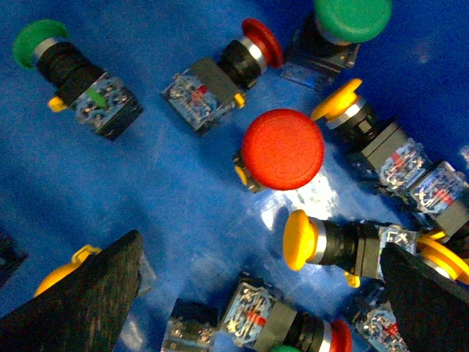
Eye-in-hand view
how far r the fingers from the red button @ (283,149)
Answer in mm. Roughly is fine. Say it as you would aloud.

Forty-seven millimetres

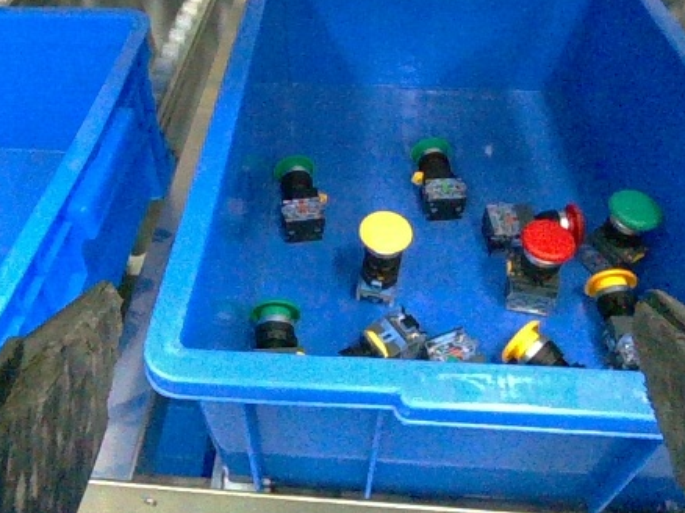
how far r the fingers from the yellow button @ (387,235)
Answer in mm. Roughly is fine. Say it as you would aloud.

Three hundred sixty-six millimetres

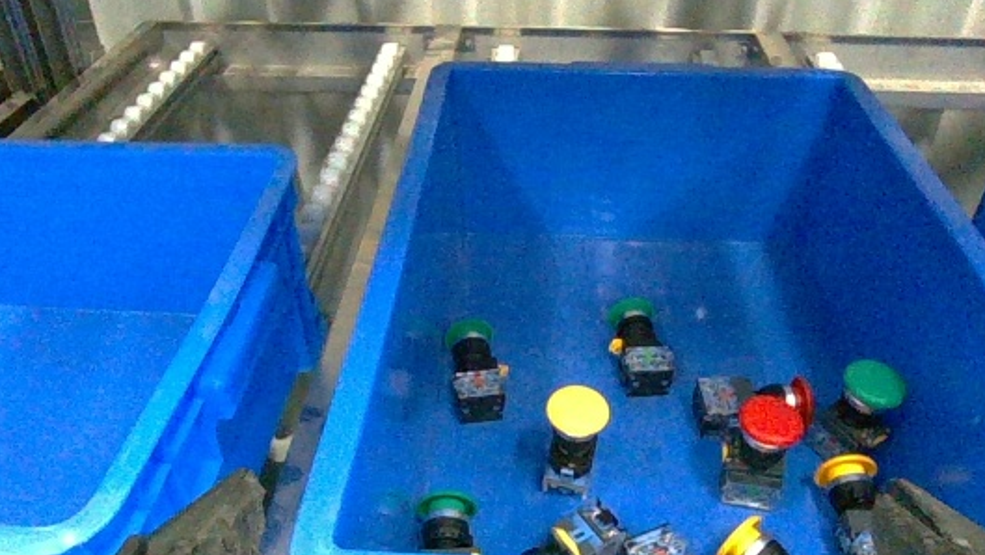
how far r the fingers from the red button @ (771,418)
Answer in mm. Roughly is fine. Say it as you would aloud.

Three hundred ninety-seven millimetres

